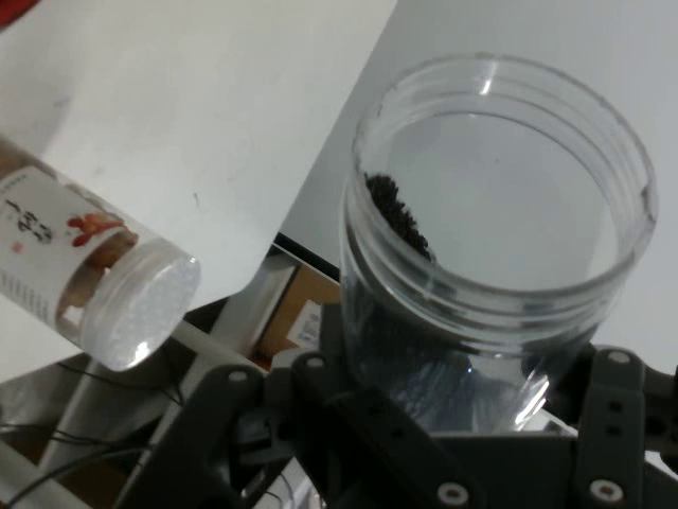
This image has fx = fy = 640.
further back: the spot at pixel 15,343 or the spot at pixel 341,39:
the spot at pixel 341,39
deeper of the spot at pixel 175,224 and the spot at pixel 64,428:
the spot at pixel 64,428
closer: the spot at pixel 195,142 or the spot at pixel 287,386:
the spot at pixel 287,386
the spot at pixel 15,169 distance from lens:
307 mm
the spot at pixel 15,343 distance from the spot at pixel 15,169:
178 mm
